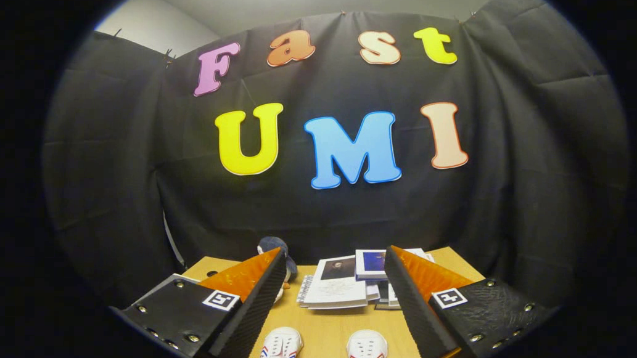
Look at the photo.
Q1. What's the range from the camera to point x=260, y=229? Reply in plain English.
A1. Point x=260, y=229 is at a depth of 86.3 cm.

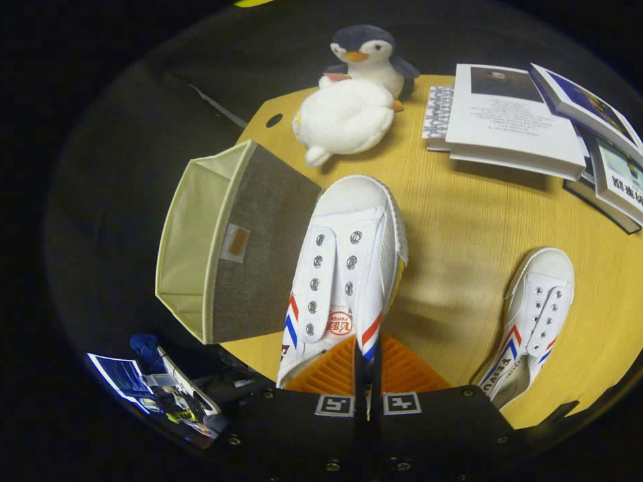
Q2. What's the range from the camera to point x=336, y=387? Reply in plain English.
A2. Point x=336, y=387 is at a depth of 7.7 cm.

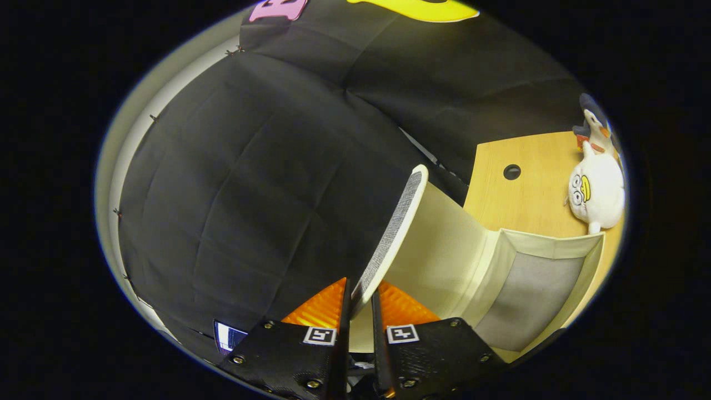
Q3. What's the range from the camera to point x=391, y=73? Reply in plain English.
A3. Point x=391, y=73 is at a depth of 48.2 cm.

